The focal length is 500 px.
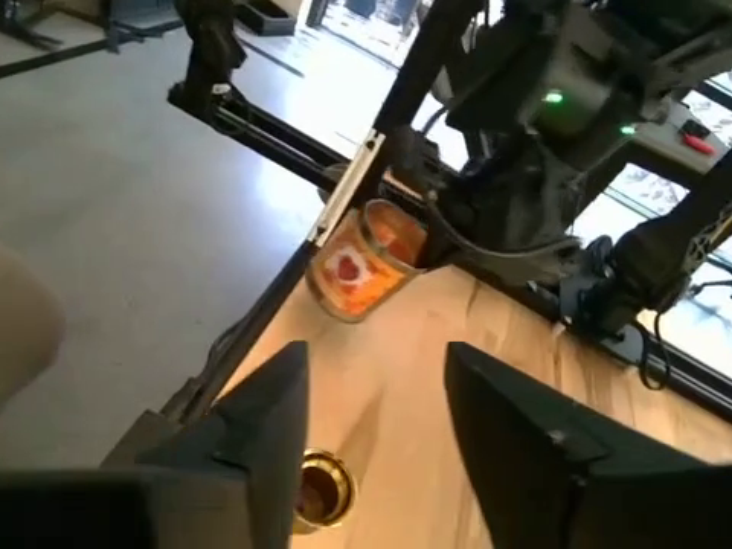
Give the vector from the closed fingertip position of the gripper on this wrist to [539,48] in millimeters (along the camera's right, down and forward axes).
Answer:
(89, -142, 162)

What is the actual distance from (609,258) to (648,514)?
0.662m

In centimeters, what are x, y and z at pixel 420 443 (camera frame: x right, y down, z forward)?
(4.7, 14.9, 43.7)

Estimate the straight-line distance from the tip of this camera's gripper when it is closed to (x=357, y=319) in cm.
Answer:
38.2

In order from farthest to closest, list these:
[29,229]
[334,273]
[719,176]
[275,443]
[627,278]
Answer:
1. [29,229]
2. [627,278]
3. [719,176]
4. [334,273]
5. [275,443]

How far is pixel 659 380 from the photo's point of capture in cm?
65.3

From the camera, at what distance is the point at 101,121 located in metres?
1.864

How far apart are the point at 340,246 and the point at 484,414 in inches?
14.41

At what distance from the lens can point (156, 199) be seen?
5.570ft

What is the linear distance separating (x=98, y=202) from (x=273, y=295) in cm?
137.5

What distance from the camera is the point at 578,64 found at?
0.920 ft

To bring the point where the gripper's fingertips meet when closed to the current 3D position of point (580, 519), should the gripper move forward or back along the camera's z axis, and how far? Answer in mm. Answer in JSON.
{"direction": "back", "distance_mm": 50}

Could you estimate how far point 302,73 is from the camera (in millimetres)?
2871

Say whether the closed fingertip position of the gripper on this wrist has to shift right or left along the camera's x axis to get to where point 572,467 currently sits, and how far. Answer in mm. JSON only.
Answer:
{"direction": "right", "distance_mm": 20}

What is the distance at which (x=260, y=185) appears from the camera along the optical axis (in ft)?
6.545

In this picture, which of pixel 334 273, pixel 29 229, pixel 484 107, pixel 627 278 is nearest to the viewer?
pixel 484 107

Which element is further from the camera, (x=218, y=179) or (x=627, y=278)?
(x=218, y=179)

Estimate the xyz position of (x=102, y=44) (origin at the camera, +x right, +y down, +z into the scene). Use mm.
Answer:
(-1249, -1089, 2248)

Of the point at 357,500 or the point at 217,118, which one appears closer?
the point at 357,500

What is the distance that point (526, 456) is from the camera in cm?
7.1

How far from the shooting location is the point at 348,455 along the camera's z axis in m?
0.399

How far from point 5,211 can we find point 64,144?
40.8 centimetres

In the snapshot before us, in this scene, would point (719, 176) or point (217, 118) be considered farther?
point (217, 118)

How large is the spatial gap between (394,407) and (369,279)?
0.120 meters

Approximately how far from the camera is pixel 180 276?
1.515 meters

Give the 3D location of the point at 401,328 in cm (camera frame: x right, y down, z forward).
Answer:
(3.7, 5.8, 52.8)

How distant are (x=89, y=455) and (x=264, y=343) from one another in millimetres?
896
